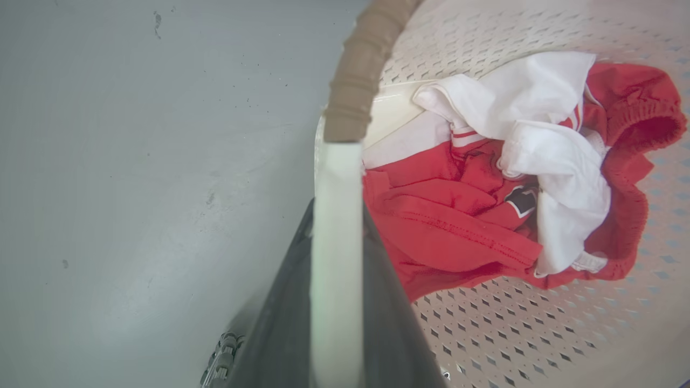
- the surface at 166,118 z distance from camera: 40.8 cm.
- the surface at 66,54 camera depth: 37.8 cm.
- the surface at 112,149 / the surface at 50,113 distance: 10.8 cm.
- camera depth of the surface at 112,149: 39.7 cm.
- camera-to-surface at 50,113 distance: 37.9 cm.
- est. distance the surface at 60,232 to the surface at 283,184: 35.3 cm.
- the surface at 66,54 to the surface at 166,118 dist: 17.8 cm.
